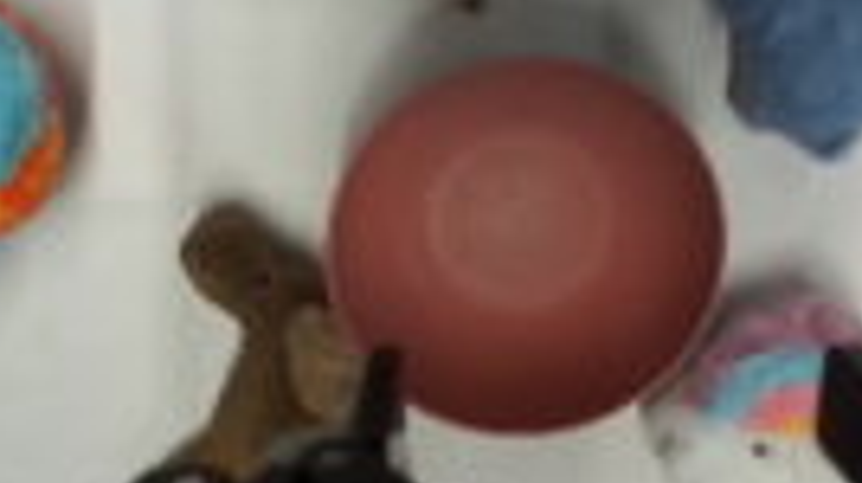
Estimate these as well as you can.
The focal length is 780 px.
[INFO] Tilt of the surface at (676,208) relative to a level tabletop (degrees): 59 deg
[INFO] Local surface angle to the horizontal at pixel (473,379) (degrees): 63 deg
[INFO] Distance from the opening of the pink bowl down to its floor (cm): 5.3cm
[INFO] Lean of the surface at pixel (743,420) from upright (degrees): 72 deg
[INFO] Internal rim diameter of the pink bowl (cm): 16.0cm
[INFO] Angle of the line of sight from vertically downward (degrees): 18 deg
